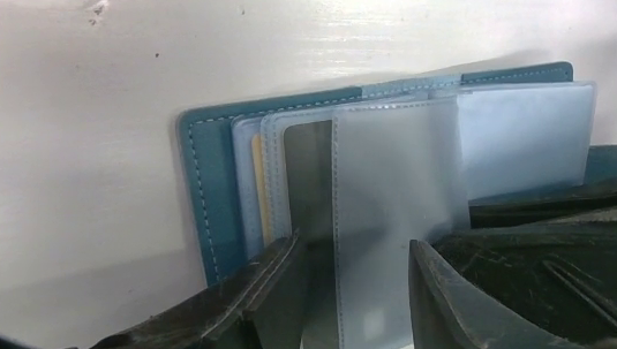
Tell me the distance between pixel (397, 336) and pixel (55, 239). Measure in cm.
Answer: 11.5
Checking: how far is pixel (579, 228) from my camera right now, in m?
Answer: 0.146
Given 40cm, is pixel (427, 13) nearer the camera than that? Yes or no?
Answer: yes
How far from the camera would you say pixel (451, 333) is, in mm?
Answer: 75
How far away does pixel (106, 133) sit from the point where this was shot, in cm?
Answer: 13.1
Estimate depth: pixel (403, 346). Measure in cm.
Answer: 18.6
